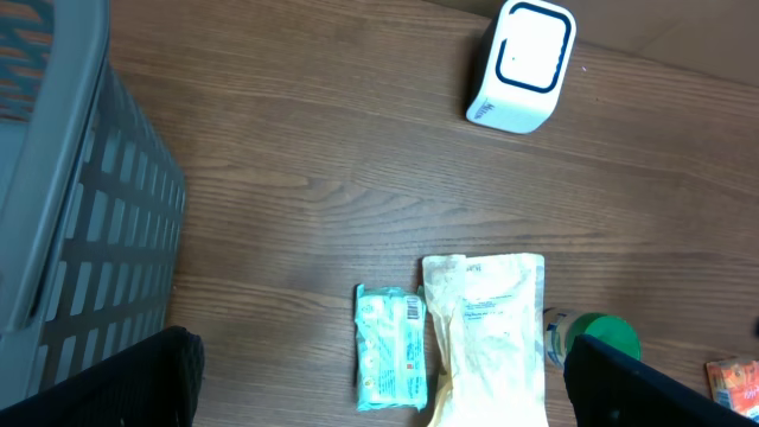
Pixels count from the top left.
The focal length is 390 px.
Is the white barcode scanner @ (528, 39) supposed to come closer to the camera or go farther from the camera to get to the grey basket @ (93, 179)?
=> Closer.
If the grey basket @ (93, 179) were slid to the white barcode scanner @ (528, 39), which way would it move in the image, down or up?
=> Up.
Measured from the grey basket @ (93, 179), is the teal packet @ (391, 308) up or down in the camera frame?
=> Down.
Would getting the grey basket @ (93, 179) to the teal packet @ (391, 308) involve moving it closer to the camera or farther from the camera?
=> Farther.
Should the robot shift its gripper right or left to close the space between the gripper and the grey basket @ (93, 179)?
=> Left.
How should the gripper move laterally to line up with the white barcode scanner @ (528, 39): to the right or to the left?
=> Right.
Horizontal direction for moving the teal packet @ (391, 308) to the white barcode scanner @ (528, 39)? (left/right)
=> Right.
